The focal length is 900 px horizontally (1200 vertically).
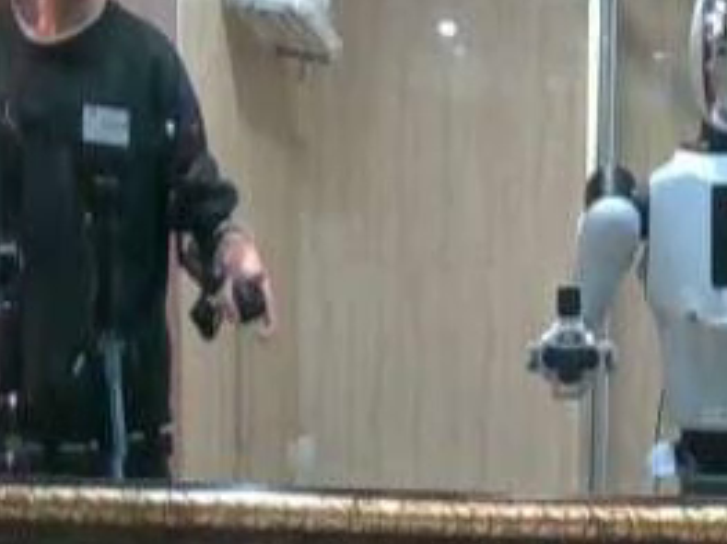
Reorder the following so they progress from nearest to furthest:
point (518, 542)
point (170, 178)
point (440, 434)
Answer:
point (518, 542), point (170, 178), point (440, 434)

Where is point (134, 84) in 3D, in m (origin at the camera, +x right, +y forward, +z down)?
(-0.381, 1.701, -0.242)

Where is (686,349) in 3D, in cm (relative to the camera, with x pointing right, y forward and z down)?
(54.9, 143.6, 9.6)

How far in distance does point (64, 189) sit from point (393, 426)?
1.45 meters

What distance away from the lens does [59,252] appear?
5.265ft

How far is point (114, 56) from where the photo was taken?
67.40 inches

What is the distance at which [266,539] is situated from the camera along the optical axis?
0.78 meters

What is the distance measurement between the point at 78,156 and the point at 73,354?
0.798 ft

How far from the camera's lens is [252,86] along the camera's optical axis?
2.74 meters

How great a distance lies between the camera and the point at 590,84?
2.88m

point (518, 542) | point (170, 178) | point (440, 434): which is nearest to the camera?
point (518, 542)

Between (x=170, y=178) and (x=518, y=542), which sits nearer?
(x=518, y=542)

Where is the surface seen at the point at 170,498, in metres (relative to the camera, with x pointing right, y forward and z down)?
(-0.153, 0.779, 0.142)

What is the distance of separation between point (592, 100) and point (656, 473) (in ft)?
5.38

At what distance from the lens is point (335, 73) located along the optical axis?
10.078 ft

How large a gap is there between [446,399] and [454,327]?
0.578 ft

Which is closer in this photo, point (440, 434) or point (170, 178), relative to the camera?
point (170, 178)

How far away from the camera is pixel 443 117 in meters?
2.99

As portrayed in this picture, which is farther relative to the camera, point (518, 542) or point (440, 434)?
point (440, 434)

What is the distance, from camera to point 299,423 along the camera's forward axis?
9.579 feet

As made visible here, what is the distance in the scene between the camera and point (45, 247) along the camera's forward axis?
1.60 metres

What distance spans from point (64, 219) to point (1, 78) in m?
0.23

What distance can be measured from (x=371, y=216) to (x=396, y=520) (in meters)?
2.24
